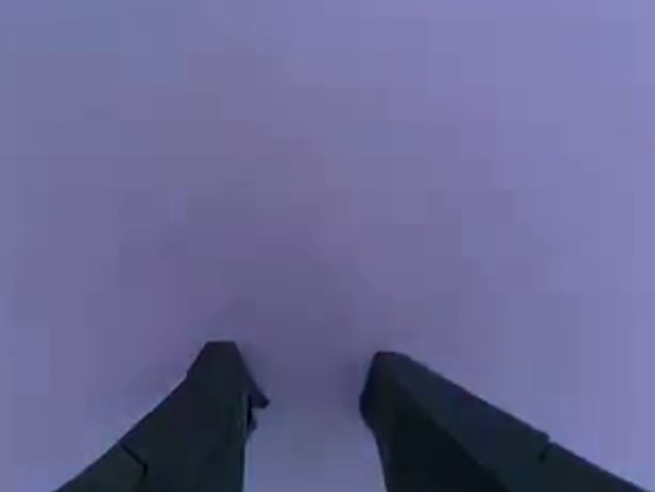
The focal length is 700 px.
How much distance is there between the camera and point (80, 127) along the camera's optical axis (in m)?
0.099

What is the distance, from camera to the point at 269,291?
0.359 ft

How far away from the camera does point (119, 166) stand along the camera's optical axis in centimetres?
10.1

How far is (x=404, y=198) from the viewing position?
11.2 cm

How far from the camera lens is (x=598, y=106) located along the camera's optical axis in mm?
117

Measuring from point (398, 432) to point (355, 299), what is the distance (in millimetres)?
26

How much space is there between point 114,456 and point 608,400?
92 mm

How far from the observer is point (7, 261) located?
0.100 m

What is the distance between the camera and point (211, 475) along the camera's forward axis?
0.068 m

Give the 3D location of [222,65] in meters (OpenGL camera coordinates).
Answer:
(-0.016, 0.027, -0.102)

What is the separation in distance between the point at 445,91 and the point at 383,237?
0.080 feet

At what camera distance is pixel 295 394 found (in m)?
0.113

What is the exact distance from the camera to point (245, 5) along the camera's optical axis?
102 mm

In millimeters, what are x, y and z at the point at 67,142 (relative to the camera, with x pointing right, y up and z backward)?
(-38, 15, -99)

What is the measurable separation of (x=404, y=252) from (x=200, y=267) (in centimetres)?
3.3

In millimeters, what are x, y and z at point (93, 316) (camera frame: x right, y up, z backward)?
(-36, -11, -104)

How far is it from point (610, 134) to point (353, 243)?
0.150 feet

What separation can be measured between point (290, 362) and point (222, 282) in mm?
18
